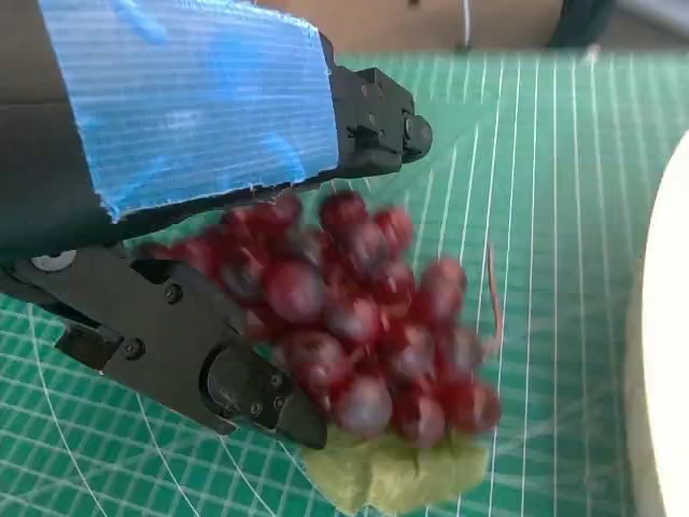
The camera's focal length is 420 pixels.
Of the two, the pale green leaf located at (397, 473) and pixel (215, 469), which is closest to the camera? the pale green leaf located at (397, 473)
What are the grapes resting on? A green mat with white grid lines
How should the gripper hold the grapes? Close the jaws gently so the fruit isn't crushed.
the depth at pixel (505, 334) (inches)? 6.4 inches
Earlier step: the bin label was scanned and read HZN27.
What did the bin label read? The bin label read HZN27.
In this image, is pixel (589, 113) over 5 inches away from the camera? yes
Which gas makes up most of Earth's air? Nitrogen
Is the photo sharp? No, much of it is blurry, including the fruit and the background.
